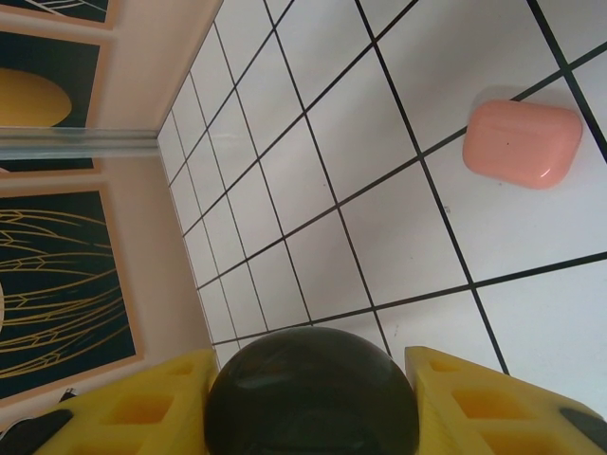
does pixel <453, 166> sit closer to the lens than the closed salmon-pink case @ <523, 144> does no
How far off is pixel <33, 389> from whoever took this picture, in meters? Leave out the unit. 0.557
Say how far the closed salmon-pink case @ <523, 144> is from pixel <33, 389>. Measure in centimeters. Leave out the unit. 69.4
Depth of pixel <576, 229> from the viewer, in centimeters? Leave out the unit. 20.7
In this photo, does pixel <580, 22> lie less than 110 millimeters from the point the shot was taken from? no
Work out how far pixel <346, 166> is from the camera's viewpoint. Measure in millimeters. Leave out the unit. 338
